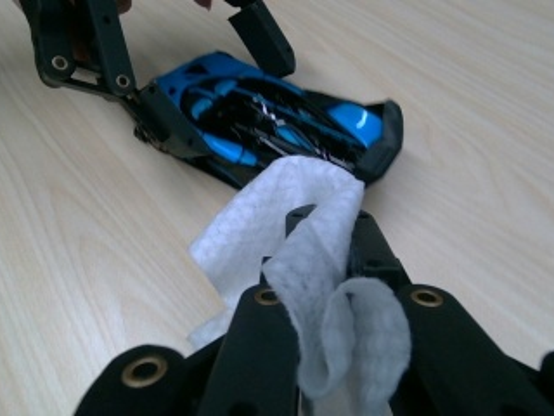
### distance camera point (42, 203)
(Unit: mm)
Roughly 201 mm.

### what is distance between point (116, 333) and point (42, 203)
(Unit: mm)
Roughly 88 mm.

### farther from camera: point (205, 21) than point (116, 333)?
Yep.

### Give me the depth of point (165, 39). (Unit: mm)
Roughly 277 mm.

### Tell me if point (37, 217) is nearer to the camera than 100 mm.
Nope.

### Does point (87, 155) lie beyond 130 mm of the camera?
Yep.

